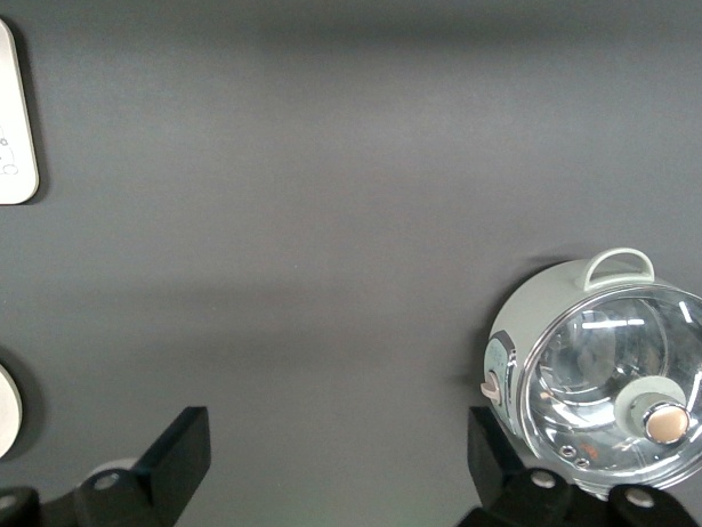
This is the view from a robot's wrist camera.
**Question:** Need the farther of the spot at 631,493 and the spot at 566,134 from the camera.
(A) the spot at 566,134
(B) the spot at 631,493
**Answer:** A

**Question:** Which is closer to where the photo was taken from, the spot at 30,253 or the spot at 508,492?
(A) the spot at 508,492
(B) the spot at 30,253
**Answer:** A

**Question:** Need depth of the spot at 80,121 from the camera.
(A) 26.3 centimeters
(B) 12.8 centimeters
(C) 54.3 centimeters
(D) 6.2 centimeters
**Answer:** C

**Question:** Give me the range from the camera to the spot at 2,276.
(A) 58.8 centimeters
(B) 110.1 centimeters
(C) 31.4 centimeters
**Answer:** A

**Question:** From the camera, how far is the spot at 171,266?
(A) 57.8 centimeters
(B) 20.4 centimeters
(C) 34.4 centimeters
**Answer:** A

